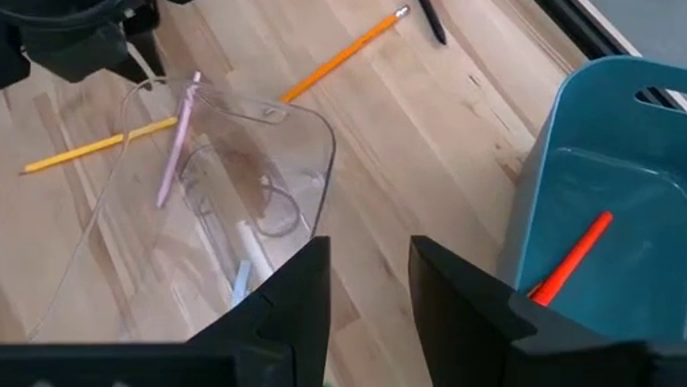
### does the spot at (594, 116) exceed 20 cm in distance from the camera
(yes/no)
Yes.

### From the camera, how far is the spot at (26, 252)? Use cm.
40.4 cm.

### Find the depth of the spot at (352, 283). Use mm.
383 mm.

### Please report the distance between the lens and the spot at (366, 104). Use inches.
17.0 in.

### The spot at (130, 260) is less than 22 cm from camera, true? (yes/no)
No.

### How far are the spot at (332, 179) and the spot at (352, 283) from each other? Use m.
0.098 m.

